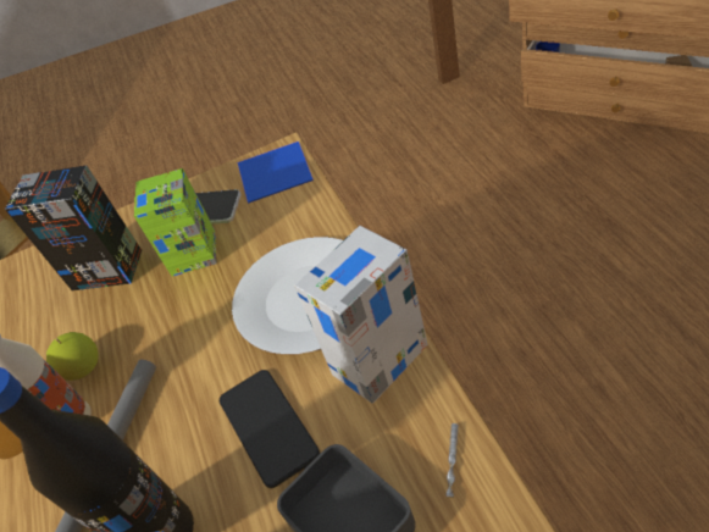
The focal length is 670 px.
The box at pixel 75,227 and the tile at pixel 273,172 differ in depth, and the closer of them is the box.
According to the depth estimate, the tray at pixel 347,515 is 675 mm from the camera.
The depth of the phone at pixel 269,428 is 756 mm.
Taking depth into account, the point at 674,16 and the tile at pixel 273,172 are 1213 mm apart.
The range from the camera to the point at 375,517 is 667 mm.
